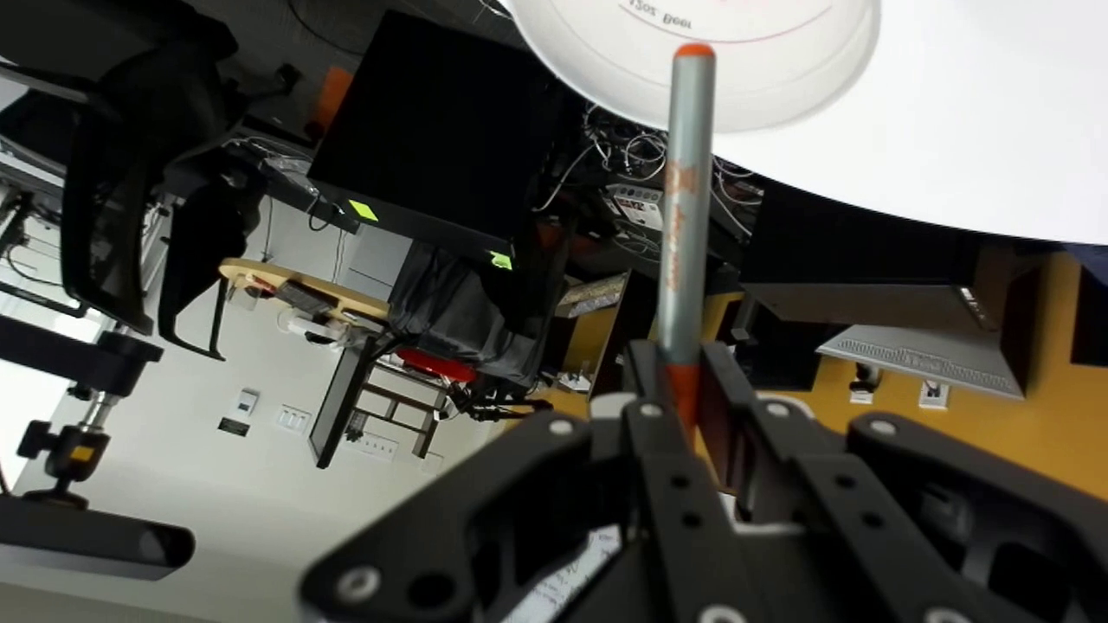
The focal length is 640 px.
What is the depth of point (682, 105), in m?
0.151
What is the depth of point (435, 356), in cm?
214.9
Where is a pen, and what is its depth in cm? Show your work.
Position in the image: (686, 208)
Endpoints: (662, 241), (706, 244)
Size in pixels = √((706 − 662)² + (244 − 241)²) = 44 px
Physical size ≈ 1.1 cm
Distance = focal length × physical size ÷ size in pixels = 640 × 1.1 ÷ 44 = 16.0 cm
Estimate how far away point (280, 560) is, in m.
4.031
